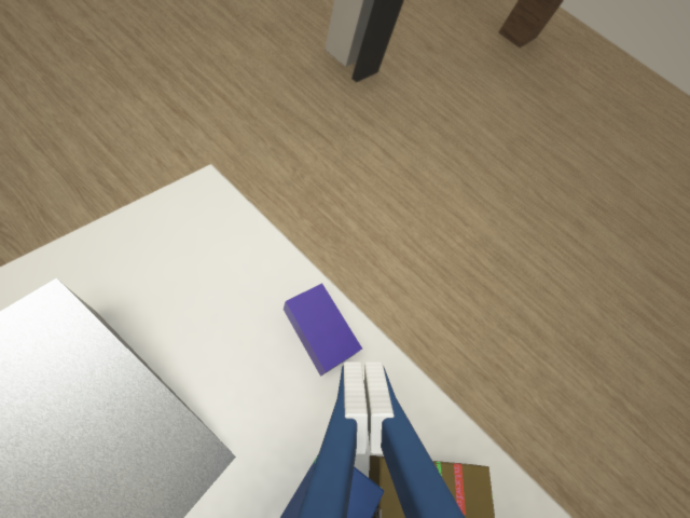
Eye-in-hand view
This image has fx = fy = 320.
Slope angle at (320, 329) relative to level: 0 deg
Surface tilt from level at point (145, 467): 22 deg
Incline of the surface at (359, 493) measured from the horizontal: 0 deg
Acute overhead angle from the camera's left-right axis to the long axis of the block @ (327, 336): 57 deg
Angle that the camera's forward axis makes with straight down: 32 deg
